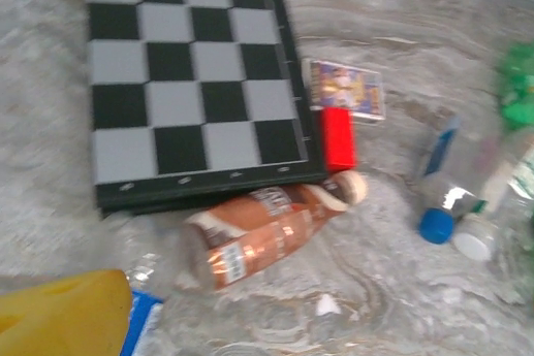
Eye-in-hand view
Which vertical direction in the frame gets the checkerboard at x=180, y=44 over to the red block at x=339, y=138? down
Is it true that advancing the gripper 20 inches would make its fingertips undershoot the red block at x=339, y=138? no
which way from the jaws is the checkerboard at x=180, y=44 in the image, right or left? left
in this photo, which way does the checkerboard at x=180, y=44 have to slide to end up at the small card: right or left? right
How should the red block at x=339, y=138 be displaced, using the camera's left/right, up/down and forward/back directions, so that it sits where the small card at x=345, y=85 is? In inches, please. 0.3 to the right, 2.2 up and 1.7 forward
